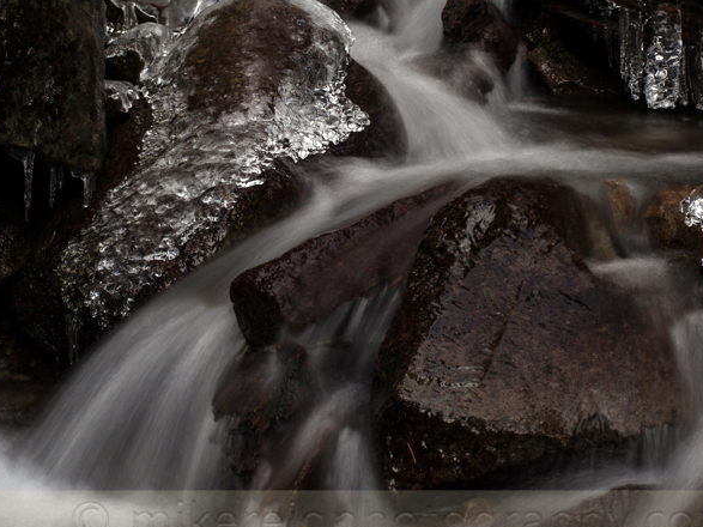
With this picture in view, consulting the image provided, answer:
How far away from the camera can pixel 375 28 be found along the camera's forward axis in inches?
265

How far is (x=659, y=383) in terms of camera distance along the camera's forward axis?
352 centimetres

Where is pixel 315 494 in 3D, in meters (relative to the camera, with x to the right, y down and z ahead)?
(-0.13, 0.81, 3.51)

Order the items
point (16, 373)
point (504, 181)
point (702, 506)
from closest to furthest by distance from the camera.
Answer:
point (702, 506), point (504, 181), point (16, 373)

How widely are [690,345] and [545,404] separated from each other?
2.35 ft

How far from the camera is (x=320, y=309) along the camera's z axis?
3856 mm

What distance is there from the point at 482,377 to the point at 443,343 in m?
0.18

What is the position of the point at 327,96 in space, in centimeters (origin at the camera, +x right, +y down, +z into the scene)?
(-13, -89, 515)

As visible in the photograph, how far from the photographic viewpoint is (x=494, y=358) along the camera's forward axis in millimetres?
3400

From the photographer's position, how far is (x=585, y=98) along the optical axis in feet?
20.3

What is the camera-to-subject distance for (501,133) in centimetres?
567

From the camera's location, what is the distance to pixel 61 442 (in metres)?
4.17

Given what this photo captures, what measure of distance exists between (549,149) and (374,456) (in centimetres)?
247

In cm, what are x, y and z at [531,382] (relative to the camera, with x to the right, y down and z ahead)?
(61, 40, 337)

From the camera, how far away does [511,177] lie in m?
4.02

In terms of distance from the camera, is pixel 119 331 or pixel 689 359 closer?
pixel 689 359

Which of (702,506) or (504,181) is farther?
(504,181)

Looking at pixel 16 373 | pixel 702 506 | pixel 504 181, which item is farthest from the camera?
pixel 16 373

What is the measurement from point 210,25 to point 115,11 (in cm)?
72

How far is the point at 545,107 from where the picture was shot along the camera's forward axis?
6.09 metres

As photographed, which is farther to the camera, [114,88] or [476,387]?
[114,88]

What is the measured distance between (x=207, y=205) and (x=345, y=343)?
1137 millimetres

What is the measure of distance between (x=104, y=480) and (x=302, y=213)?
1.51m
